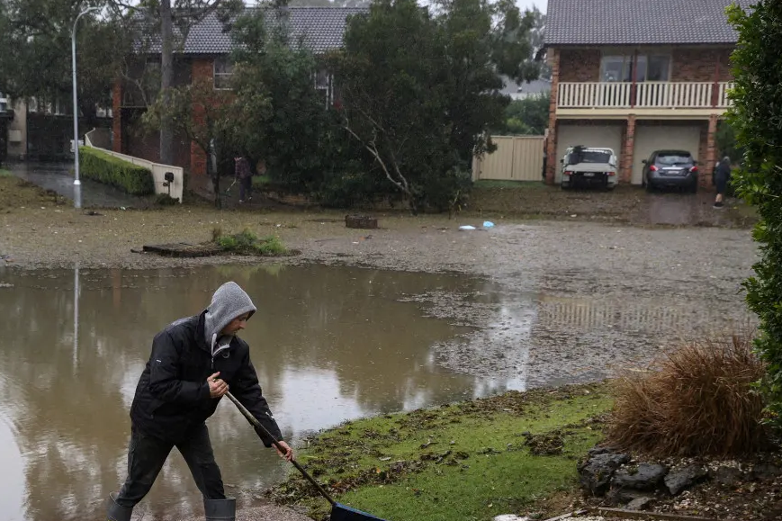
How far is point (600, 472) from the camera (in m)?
7.281
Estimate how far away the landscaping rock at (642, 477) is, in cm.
704.3
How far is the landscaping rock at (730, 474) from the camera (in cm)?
691.0
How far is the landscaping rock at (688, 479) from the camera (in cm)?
694.5
